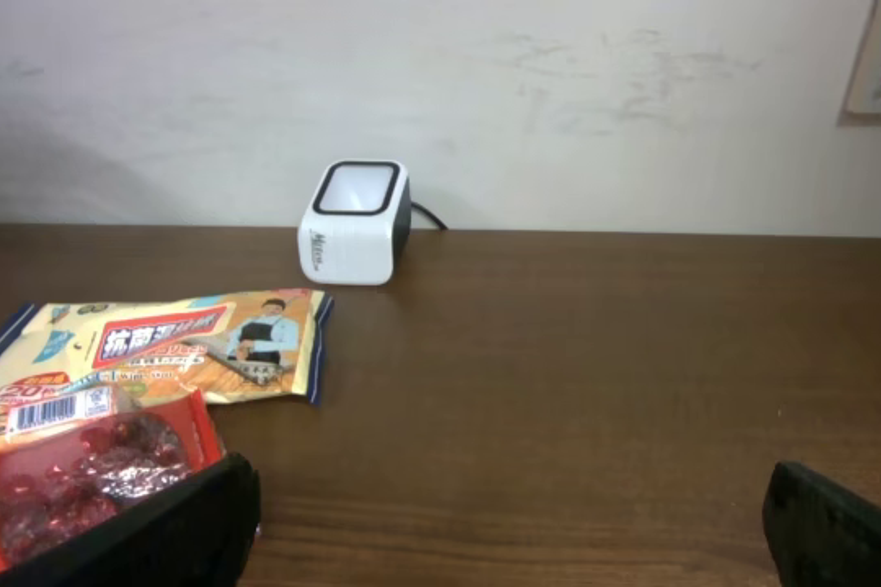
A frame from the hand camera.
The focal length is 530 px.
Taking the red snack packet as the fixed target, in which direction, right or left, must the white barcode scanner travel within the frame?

Left

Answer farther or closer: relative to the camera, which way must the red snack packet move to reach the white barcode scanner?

Farther

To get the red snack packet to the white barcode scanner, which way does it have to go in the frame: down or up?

Up

